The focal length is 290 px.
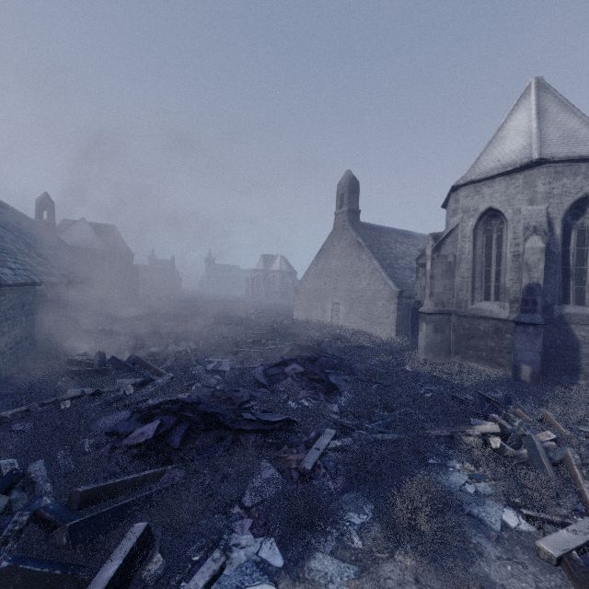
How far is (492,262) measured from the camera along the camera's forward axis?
11.4 meters

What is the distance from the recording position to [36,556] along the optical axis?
2893 mm

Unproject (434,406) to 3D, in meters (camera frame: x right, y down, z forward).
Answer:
(3.37, 2.68, 7.07)

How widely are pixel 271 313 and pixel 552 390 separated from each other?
2874 centimetres

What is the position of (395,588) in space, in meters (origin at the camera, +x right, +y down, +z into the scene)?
(1.01, 2.94, 2.95)

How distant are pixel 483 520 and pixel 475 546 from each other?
0.56 meters

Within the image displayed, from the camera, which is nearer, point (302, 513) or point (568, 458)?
point (302, 513)

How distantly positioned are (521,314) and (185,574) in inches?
416

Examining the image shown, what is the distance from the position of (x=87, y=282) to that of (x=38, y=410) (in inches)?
745

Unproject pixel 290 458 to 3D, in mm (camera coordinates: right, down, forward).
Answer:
(-69, 2732, 4898)

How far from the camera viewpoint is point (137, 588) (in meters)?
2.71

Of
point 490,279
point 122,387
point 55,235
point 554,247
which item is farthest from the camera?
point 55,235

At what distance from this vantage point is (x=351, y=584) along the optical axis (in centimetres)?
295

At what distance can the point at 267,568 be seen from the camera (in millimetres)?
3133

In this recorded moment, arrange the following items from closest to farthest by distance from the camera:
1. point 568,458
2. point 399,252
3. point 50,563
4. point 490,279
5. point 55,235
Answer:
point 50,563 → point 568,458 → point 490,279 → point 399,252 → point 55,235

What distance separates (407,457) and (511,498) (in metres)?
1.44

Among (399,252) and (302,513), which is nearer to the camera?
(302,513)

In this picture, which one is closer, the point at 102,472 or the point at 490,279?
the point at 102,472

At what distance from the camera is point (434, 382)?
890cm

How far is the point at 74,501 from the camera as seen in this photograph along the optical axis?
130 inches

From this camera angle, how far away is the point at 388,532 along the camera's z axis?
351 centimetres

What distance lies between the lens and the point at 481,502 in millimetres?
4219

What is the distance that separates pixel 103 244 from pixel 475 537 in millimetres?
51419
